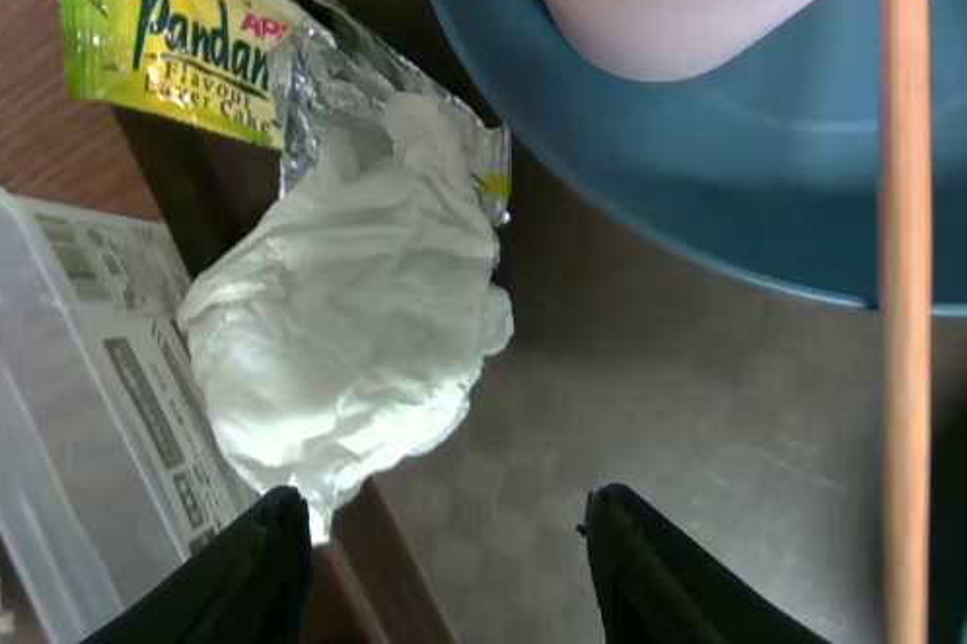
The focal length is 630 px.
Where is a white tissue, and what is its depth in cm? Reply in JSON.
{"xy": [345, 320], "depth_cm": 15.1}
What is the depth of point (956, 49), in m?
0.146
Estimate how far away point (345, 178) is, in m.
0.159
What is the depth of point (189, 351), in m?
0.152
